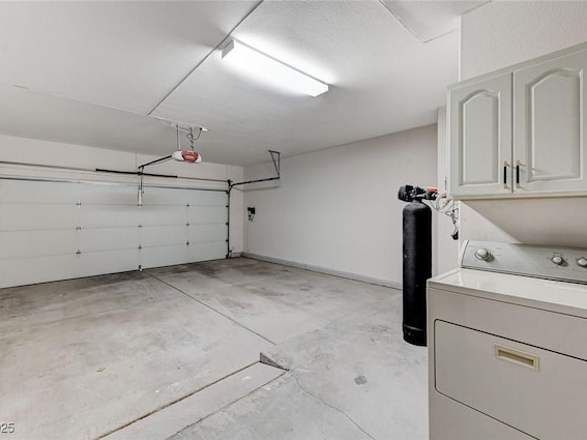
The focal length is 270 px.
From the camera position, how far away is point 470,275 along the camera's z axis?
1.44 metres

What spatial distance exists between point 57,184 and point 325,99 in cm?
550

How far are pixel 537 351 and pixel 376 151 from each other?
14.3ft

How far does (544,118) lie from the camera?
133 centimetres

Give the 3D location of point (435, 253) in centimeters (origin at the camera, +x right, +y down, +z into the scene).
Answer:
(222, 52, 430)

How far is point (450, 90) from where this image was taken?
1619 mm

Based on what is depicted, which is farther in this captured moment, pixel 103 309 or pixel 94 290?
pixel 94 290

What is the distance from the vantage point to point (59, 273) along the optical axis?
17.3ft

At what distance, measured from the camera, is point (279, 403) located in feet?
6.00

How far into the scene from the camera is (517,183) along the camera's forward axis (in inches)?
54.7

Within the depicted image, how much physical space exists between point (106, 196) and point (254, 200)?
142 inches

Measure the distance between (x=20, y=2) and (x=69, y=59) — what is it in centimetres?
67

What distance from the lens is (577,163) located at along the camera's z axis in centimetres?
125

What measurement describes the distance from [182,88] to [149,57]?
0.58 meters

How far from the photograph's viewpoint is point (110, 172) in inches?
230

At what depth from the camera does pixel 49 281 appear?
516 centimetres

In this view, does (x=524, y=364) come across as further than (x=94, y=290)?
No

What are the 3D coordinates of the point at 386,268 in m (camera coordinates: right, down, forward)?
(1.65, 0.87, 4.85)

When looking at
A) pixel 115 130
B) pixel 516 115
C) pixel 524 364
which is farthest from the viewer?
pixel 115 130

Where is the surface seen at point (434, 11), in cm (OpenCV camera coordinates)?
(92, -136, 179)

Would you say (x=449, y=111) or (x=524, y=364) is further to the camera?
(x=449, y=111)

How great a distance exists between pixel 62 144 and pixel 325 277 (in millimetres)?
5946

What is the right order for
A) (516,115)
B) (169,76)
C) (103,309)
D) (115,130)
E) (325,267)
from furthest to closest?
(325,267) → (115,130) → (103,309) → (169,76) → (516,115)
